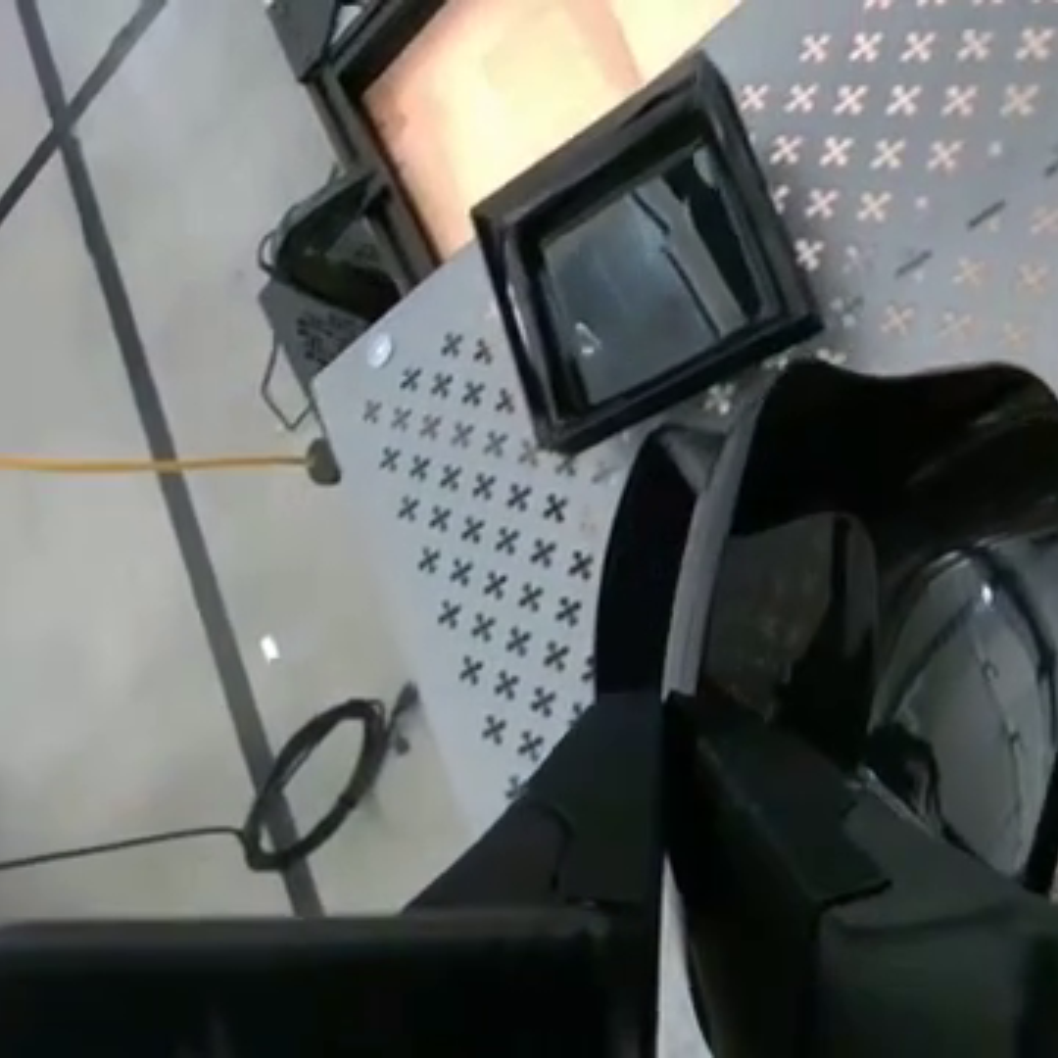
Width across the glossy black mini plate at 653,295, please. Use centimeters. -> 6.5 cm
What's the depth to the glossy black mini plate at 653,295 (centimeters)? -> 20.8 cm
